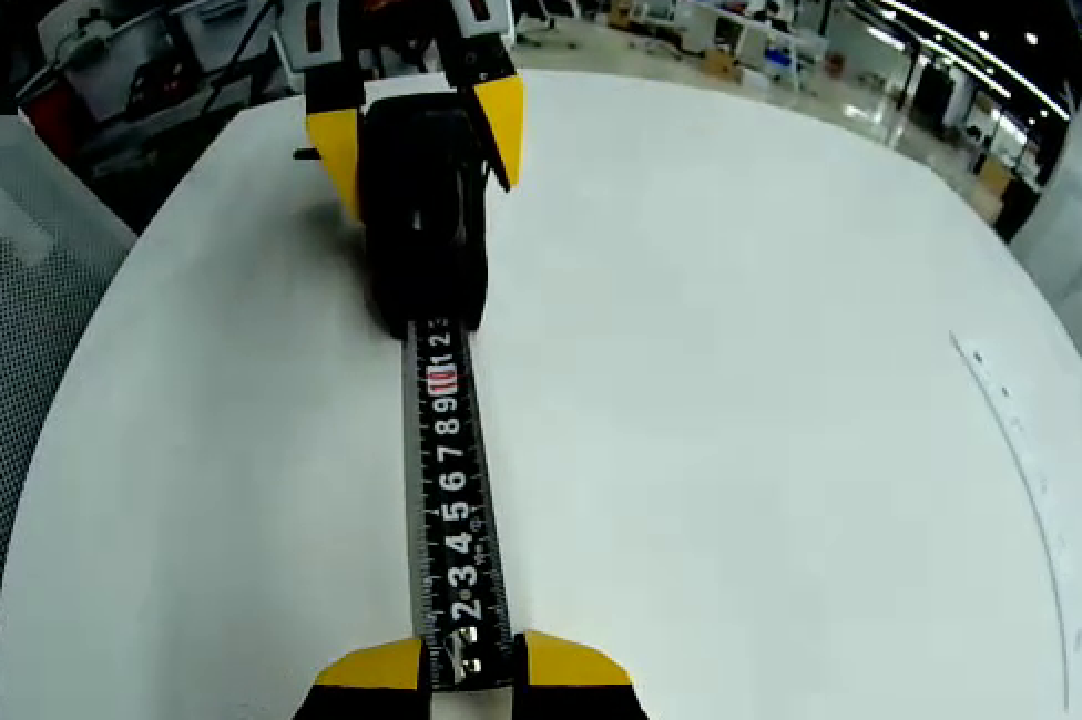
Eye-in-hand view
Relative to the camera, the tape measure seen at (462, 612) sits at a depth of 11.6 cm.
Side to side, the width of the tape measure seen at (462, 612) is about 2.4 cm.
